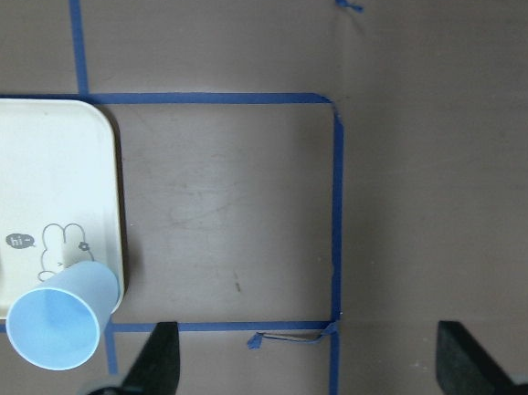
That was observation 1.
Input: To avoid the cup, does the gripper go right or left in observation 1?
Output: Right.
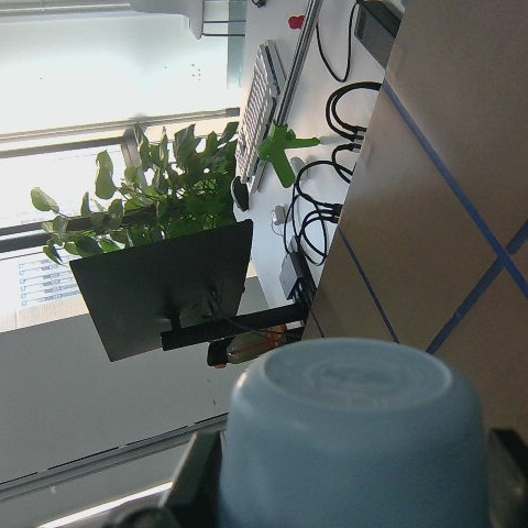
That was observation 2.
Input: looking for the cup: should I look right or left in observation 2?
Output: Right.
